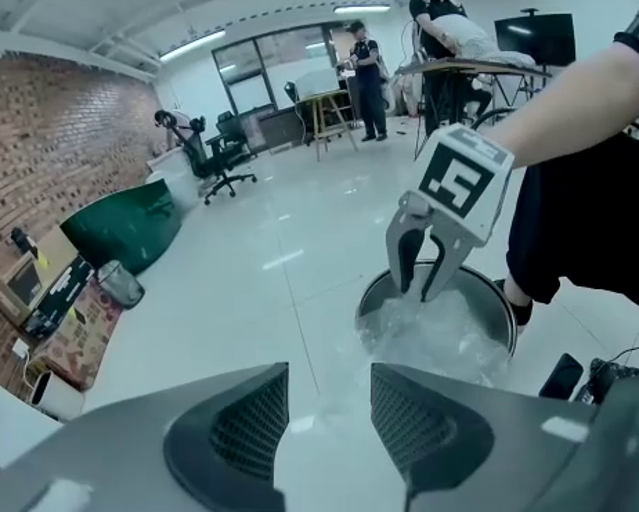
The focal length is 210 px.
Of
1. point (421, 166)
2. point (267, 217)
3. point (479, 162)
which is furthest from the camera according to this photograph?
point (267, 217)

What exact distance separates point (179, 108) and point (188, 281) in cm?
451.6

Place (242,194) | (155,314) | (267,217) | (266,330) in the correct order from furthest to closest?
1. (242,194)
2. (267,217)
3. (155,314)
4. (266,330)

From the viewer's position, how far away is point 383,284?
371 mm

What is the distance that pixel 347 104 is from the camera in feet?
11.397

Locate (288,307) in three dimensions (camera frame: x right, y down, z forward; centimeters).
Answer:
(-11.8, 19.5, 76.6)

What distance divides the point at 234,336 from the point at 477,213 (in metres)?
0.805

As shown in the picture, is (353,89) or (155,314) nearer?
(155,314)

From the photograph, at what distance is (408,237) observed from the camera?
0.800 feet

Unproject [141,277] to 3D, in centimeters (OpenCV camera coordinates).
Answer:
(-139.9, 15.5, 135.7)

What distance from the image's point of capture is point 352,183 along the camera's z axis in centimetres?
154.0

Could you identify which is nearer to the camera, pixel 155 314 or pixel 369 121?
pixel 155 314

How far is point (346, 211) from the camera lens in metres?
1.222

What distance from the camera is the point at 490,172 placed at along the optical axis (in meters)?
0.122

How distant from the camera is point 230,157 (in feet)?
6.929

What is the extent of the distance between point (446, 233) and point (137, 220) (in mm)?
1921

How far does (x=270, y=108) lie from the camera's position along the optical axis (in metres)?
3.939

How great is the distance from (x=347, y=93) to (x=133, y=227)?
3.995 m

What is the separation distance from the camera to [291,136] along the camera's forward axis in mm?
3589

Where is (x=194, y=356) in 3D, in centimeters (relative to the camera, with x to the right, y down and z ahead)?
(-48.6, 38.2, 68.8)

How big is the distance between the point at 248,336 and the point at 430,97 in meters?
2.050

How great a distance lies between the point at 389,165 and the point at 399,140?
0.984 meters

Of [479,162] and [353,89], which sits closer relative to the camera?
[479,162]
